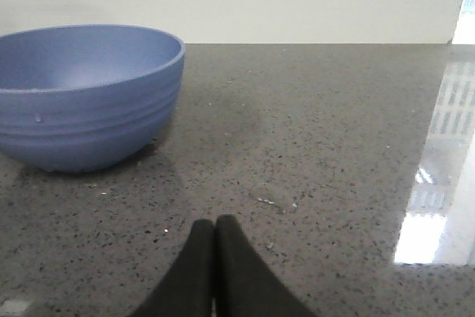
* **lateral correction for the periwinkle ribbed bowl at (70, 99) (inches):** left 2.9
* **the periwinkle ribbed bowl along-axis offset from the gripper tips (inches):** 3.9
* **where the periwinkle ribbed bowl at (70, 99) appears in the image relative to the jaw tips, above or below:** above
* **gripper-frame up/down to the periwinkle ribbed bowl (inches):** up 0.7
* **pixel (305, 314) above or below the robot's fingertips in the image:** below
